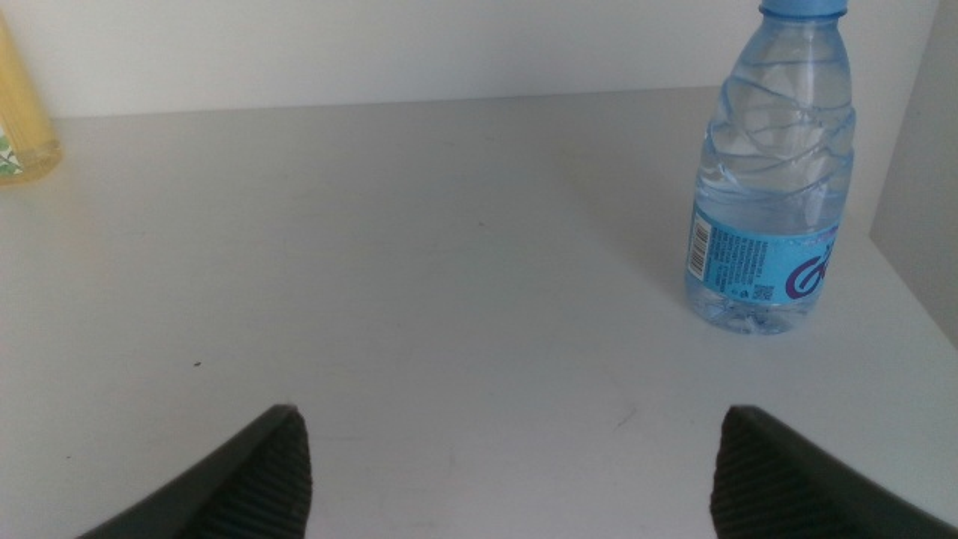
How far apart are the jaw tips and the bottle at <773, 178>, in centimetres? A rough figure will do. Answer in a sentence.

Right now, the bottle at <773, 178> is 22 centimetres from the gripper tips.

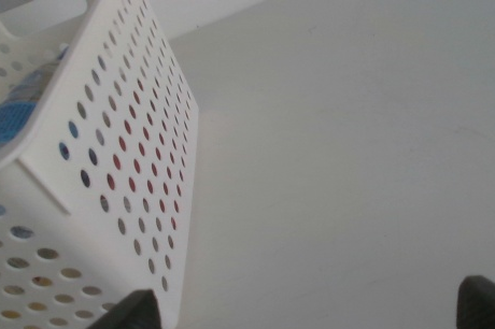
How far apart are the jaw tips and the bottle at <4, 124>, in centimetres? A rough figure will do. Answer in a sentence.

Right now, the bottle at <4, 124> is 24 centimetres from the gripper tips.

